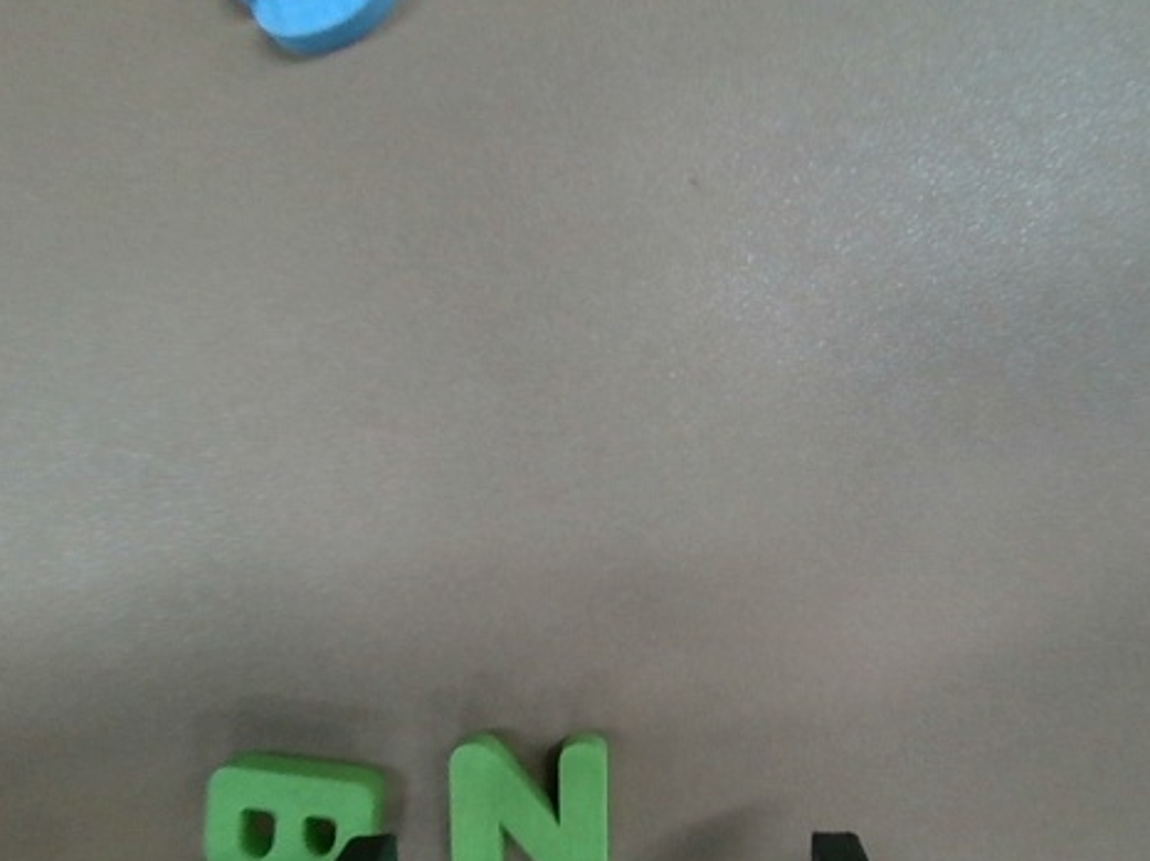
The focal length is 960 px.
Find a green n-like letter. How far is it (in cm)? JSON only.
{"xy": [494, 803], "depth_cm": 17.7}
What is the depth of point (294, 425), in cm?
18.0
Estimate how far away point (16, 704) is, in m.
0.18
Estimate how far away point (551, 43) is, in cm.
17.4
